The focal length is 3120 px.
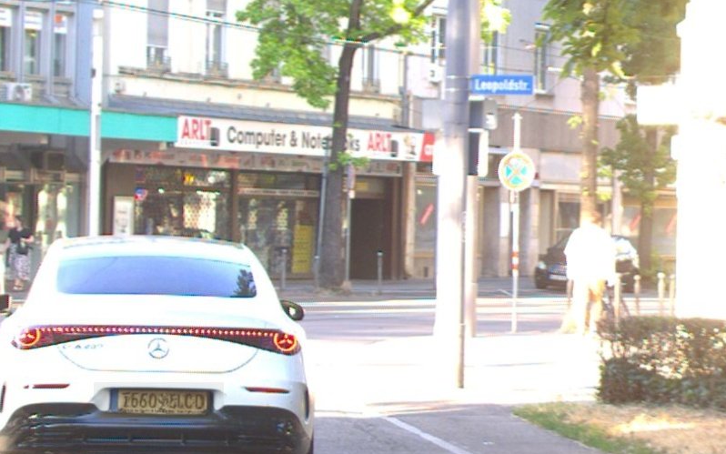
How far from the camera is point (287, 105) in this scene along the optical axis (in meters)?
78.5

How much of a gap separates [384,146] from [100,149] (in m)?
9.47

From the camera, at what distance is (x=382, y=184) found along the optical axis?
7275cm

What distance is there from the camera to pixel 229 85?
250 ft

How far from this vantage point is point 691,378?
86.8 feet

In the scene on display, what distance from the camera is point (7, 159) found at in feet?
225

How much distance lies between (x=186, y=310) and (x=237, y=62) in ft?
198

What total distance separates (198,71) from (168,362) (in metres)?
58.8

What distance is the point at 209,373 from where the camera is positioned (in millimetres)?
16513

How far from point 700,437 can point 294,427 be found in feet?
18.2

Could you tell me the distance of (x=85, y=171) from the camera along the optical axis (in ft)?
234

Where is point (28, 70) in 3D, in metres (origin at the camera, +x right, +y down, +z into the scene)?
(-7.49, -3.48, 70.57)

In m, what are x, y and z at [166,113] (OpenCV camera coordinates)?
(-4.37, -2.52, 69.86)

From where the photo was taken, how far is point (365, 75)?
242 feet

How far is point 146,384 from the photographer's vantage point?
16.4m

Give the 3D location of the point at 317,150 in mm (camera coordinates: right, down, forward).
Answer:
(-1168, -1925, 79664)
